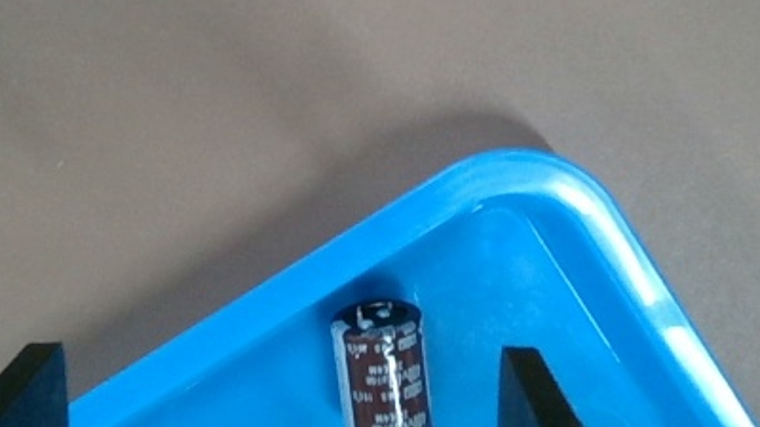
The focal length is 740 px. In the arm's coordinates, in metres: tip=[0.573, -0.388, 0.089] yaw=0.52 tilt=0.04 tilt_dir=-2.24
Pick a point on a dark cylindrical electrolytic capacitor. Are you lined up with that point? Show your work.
Dark cylindrical electrolytic capacitor: at (375, 336)
Going straight down, the gripper lands at: (303, 290)
Error right in the image ≈ 0.022 m
Error up in the image ≈ -0.016 m
Image right, in the arm's axes = (cos(yaw), sin(yaw)) = (cos(0.52), sin(0.52)) = (0.868, 0.497)
Image up, in the arm's axes = (-sin(yaw), cos(yaw)) = (-0.497, 0.868)
Move = error right × image right + error up × image up = 0.022 × (0.868, 0.497) + (-0.016) × (-0.497, 0.868) = (0.027, -0.003) m
Goal = tip + move = (0.573, -0.388) + (0.027, -0.003) = (0.600, -0.391) m
Distance to move = √(0.027² + (-0.003)²) = 0.027 m
Lined up (within 0.02 m)? 0.027 ≥ 0.02, so no
